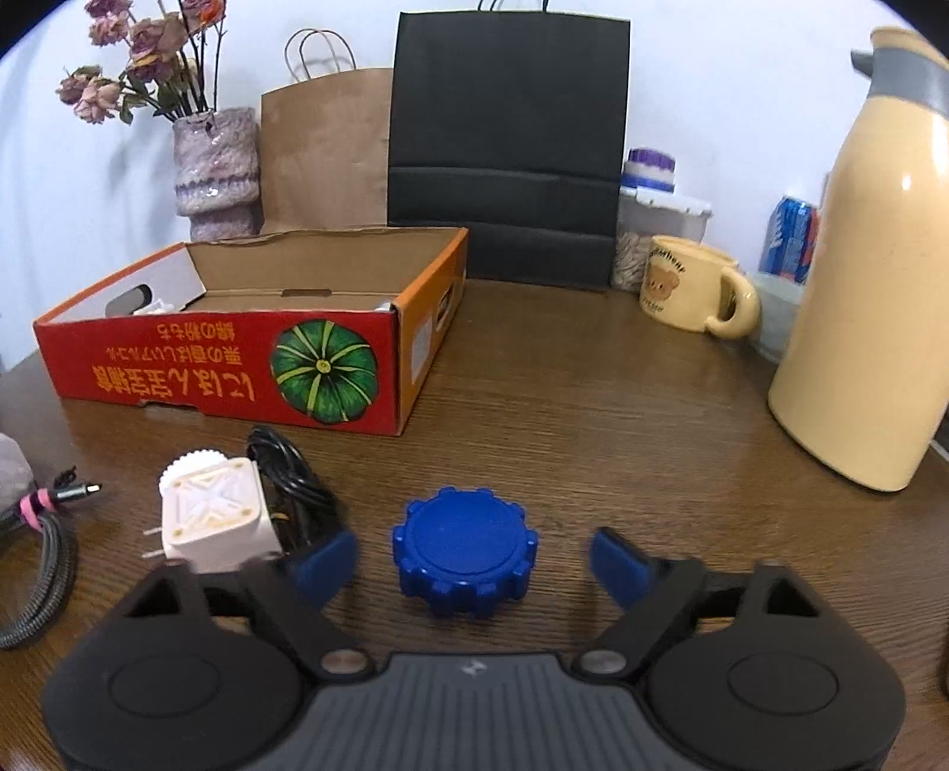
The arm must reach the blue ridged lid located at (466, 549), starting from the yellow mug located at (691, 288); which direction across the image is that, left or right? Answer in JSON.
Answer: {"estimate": "left"}
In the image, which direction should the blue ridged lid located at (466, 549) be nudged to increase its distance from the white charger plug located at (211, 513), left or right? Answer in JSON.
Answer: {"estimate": "right"}
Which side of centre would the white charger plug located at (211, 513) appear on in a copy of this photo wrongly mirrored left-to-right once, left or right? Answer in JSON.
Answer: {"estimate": "right"}
